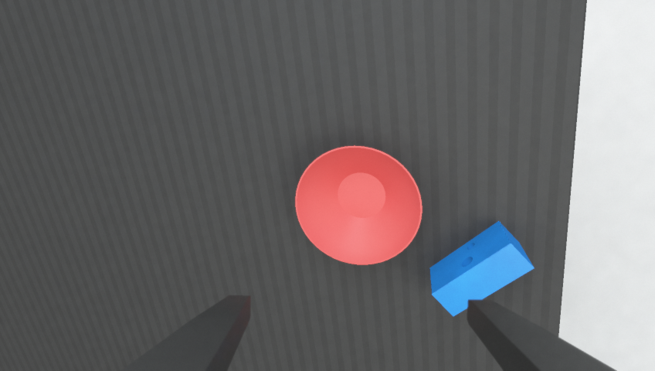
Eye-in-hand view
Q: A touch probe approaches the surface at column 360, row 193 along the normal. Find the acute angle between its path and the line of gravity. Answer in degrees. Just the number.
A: 0
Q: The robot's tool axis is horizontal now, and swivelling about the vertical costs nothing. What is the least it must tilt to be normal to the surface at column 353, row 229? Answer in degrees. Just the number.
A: 47
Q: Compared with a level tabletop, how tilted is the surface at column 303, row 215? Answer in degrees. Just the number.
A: 53
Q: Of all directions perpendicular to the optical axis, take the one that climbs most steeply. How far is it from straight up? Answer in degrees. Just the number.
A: 67
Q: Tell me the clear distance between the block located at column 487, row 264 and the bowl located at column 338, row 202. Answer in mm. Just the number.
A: 44
